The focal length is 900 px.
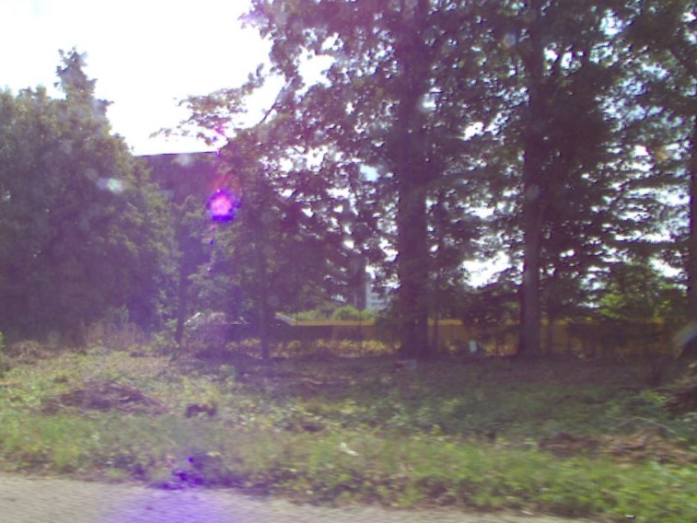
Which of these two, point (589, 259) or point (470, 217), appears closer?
point (589, 259)

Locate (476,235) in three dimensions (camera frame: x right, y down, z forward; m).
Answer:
(4.97, -0.97, 38.14)

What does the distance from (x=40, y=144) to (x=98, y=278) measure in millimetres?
9085

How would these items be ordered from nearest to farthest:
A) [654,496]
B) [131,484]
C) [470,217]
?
[654,496] → [131,484] → [470,217]

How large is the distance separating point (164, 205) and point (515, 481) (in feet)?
232

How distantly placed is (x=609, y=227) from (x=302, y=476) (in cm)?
3320

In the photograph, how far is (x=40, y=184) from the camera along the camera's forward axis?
51582 millimetres

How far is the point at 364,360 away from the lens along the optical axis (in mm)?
37127

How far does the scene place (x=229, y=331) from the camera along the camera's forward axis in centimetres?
4133

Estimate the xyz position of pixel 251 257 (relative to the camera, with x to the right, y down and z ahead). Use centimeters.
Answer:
(-441, -20, 4074)

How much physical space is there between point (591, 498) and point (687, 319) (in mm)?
30847

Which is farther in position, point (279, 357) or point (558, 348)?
point (558, 348)

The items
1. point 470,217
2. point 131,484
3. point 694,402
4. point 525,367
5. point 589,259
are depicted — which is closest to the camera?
point 131,484

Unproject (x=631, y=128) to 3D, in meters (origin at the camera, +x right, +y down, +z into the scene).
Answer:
(12.06, -5.52, 42.86)

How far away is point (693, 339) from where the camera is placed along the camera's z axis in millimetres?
36566

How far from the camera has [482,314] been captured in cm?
4099

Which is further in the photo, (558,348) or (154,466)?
(558,348)

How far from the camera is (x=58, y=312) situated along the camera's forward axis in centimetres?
5215

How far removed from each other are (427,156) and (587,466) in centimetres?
2827

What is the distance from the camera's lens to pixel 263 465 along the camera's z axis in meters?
9.03

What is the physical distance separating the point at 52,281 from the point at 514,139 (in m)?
26.8

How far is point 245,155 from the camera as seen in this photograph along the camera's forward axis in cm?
3874

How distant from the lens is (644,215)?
3494 centimetres
